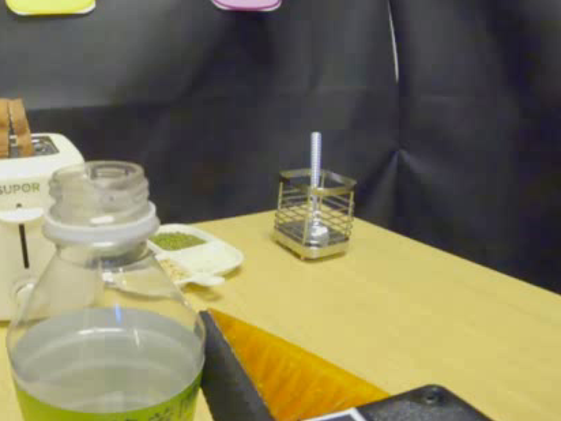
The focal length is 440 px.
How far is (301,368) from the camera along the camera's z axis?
4.88 inches

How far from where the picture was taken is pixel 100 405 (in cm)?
10.1

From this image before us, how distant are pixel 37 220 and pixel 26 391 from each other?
0.247 meters

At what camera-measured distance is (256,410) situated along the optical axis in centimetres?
10.2

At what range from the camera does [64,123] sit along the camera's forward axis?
0.577 metres

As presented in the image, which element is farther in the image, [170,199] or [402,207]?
[402,207]

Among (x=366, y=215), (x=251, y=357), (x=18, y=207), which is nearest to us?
(x=251, y=357)

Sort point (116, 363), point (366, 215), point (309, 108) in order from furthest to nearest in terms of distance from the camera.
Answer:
point (366, 215)
point (309, 108)
point (116, 363)

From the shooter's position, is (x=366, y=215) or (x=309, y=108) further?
(x=366, y=215)

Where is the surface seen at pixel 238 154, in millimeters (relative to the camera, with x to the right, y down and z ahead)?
(-74, -114, 782)

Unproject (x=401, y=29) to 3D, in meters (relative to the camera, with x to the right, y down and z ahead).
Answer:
(0.332, -0.462, 0.957)

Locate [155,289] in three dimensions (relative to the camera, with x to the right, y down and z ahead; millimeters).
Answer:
(-33, 26, 117)

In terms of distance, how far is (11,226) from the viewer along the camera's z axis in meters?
0.301

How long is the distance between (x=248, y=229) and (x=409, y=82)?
0.631m

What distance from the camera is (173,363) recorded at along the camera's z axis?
0.368ft

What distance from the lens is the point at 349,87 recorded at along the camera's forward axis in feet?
3.012

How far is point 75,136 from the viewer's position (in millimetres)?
592

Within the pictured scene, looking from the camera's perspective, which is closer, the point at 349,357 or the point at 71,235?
the point at 71,235

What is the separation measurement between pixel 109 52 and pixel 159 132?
0.556 ft

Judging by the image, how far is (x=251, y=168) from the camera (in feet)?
2.646

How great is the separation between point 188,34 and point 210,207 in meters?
0.345

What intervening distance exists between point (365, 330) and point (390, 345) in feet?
0.110

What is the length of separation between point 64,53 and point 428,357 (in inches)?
25.43
